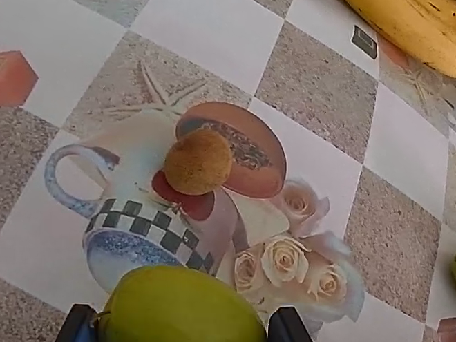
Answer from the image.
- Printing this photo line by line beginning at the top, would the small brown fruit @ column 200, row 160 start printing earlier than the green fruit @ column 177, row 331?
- yes
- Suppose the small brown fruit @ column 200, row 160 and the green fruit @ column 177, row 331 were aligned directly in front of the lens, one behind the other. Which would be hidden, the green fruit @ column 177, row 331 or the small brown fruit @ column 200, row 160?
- the small brown fruit
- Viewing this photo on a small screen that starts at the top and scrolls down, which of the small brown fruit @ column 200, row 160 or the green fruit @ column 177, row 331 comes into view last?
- the green fruit
